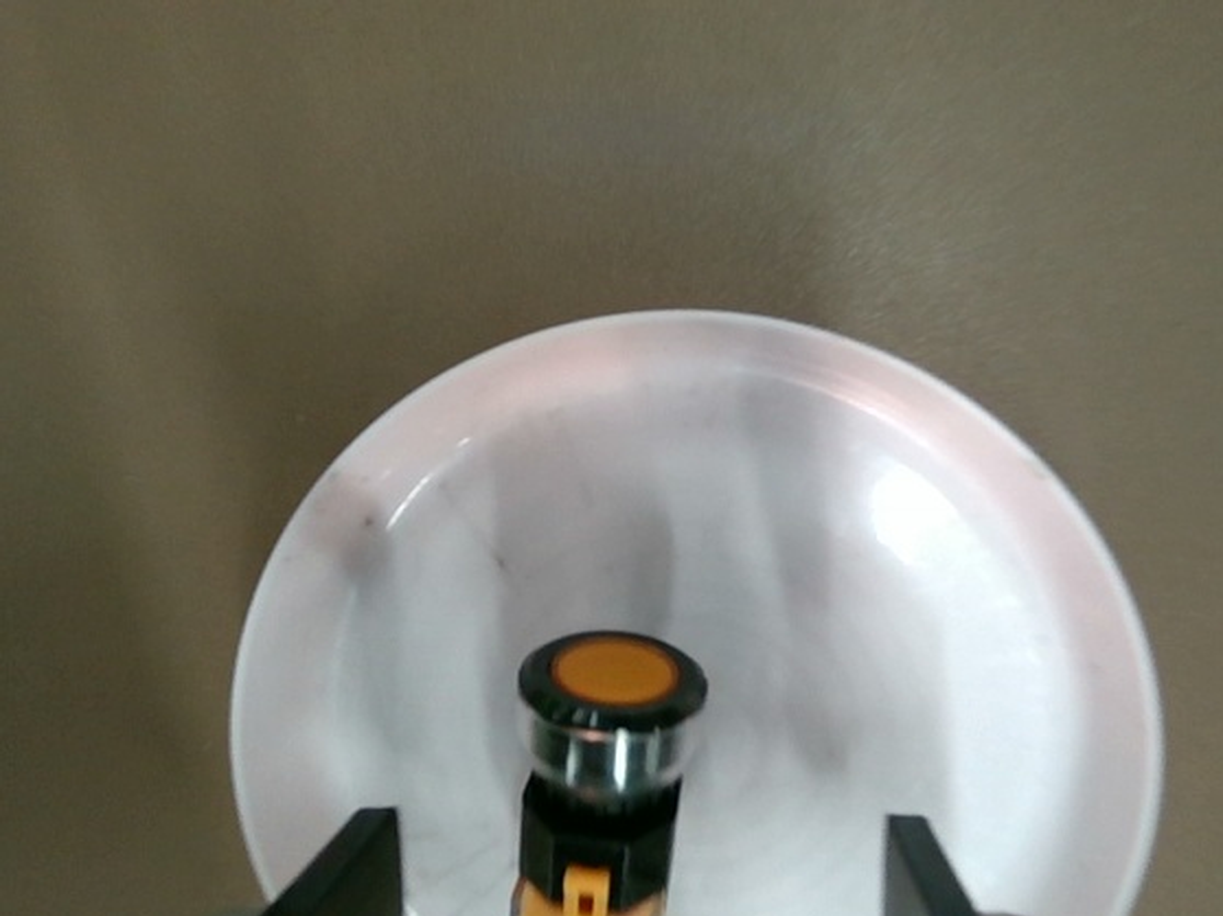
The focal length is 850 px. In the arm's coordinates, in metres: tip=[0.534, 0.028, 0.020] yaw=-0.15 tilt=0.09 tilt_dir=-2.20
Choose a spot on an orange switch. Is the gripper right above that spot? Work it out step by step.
Orange switch: at (603, 822)
Spot straight below the gripper: (650, 837)
Error right in the picture ~ -0.007 m
Error up in the picture ~ 0.011 m
Picture right, in the arm's axes = (cos(yaw), sin(yaw)) = (cos(-0.15), sin(-0.15)) = (0.989, -0.149)
Picture up, in the arm's axes = (-sin(yaw), cos(yaw)) = (0.149, 0.989)
Move = error right * picture right + error up * picture up = -0.007 * (0.989, -0.149) + 0.011 * (0.149, 0.989) = (-0.005, 0.012) m
Target = tip + move = (0.534, 0.028) + (-0.005, 0.012) = (0.529, 0.040) m
Length of the move = sqrt((-0.005)**2 + 0.012**2) = 0.013 m
Lined up (within 0.02 m)? 0.013 < 0.02, so yes
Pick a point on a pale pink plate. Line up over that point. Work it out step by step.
Pale pink plate: at (943, 594)
Spot straight below the gripper: (650, 837)
Error right in the picture ~ 0.057 m
Error up in the picture ~ 0.045 m
Picture right, in the arm's axes = (cos(yaw), sin(yaw)) = (cos(-0.15), sin(-0.15)) = (0.989, -0.149)
Picture up, in the arm's axes = (-sin(yaw), cos(yaw)) = (0.149, 0.989)
Move = error right * picture right + error up * picture up = 0.057 * (0.989, -0.149) + 0.045 * (0.149, 0.989) = (0.063, 0.036) m
Target = tip + move = (0.534, 0.028) + (0.063, 0.036) = (0.597, 0.064) m
Length of the move = sqrt(0.063**2 + 0.036**2) = 0.073 m
Lined up before moving (within 0.02 m)? 0.073 >= 0.02, so no
